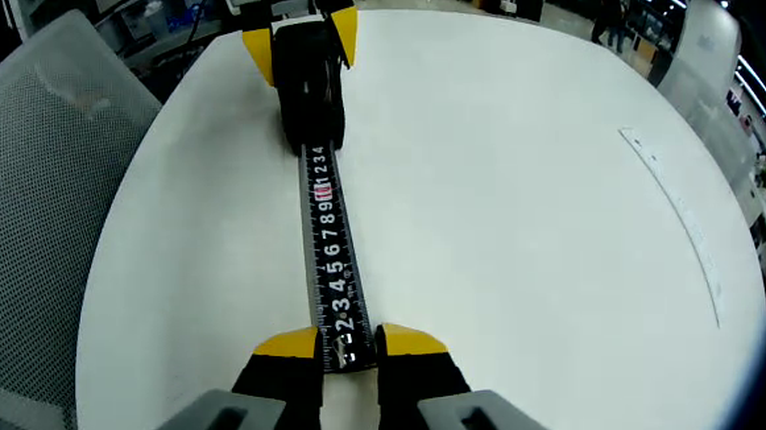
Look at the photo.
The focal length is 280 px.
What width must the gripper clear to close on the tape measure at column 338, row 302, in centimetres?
2.4 centimetres
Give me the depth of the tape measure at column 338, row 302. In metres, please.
0.126 metres
